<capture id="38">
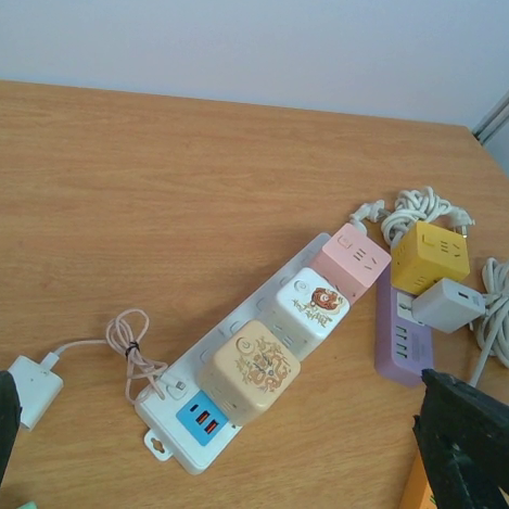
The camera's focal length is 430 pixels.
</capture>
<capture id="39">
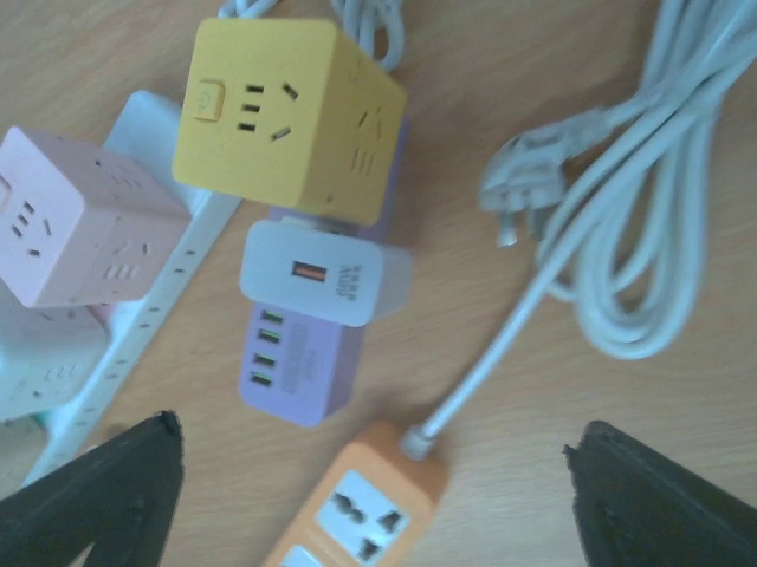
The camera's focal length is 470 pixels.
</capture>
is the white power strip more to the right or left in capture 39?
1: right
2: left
2: left
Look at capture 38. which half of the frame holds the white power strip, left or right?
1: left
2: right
1: left
